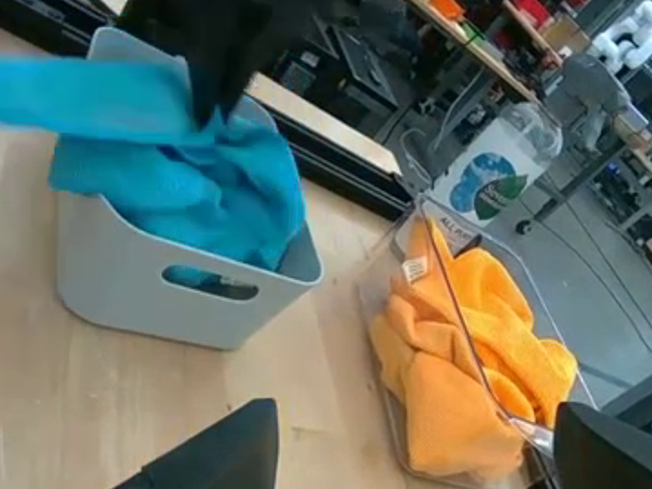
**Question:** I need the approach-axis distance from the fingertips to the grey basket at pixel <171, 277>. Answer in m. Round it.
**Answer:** 0.21 m

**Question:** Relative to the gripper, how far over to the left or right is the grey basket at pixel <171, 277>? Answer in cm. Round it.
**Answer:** left 11 cm

